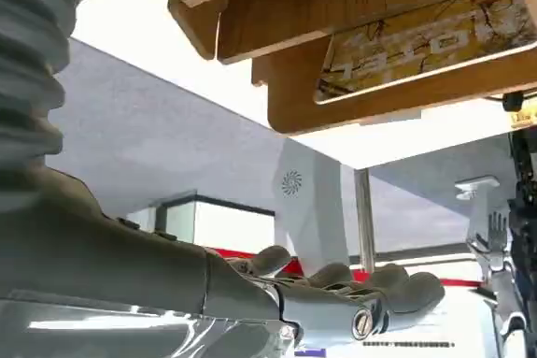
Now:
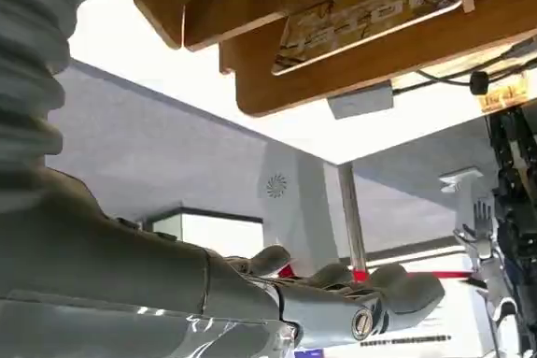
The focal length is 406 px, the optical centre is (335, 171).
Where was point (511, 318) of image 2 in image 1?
[519, 333]
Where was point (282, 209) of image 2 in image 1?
[295, 205]
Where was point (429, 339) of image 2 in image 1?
[432, 345]
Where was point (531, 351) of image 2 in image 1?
out of view
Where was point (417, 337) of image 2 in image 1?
[420, 342]
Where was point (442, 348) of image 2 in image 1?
[444, 354]
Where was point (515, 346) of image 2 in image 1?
out of view
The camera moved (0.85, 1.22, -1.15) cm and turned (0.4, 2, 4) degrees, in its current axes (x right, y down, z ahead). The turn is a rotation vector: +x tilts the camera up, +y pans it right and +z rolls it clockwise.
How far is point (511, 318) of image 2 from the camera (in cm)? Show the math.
Same point in image 1: (519, 333)
Lens distortion: small
Corrected for the turn = (519, 333) rotated by (-0.4, -2, -4) degrees = (513, 321)
Disparity in y = 321 - 318 = 3 px, too small to triangulate
Depth: about 179.1 cm
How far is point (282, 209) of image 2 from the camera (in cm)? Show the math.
Same point in image 1: (295, 205)
Lens distortion: small
Corrected for the turn = (295, 205) rotated by (-0.4, -2, -4) degrees = (283, 211)
Disparity in y = 211 - 209 = 2 px, too small to triangulate
Depth: about 149.0 cm
